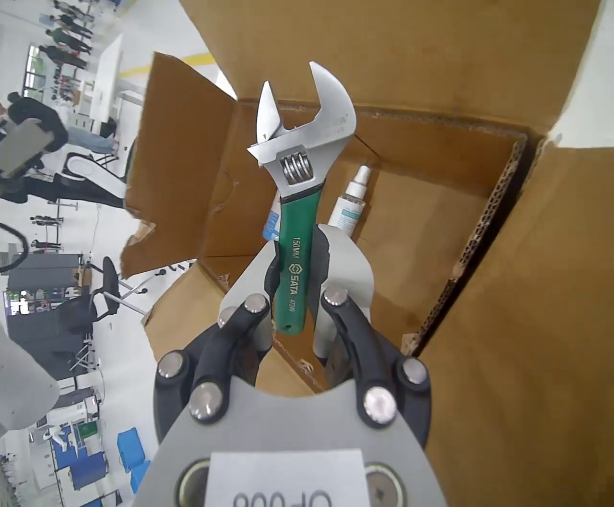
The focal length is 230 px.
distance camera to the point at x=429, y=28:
108 millimeters
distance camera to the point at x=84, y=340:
3575 millimeters
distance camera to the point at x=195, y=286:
317 millimeters
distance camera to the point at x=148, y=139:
211 millimeters
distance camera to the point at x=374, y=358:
66 millimeters
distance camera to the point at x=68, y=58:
3544 millimeters
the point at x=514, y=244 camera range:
110 millimeters
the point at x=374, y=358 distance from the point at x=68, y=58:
6272 millimeters
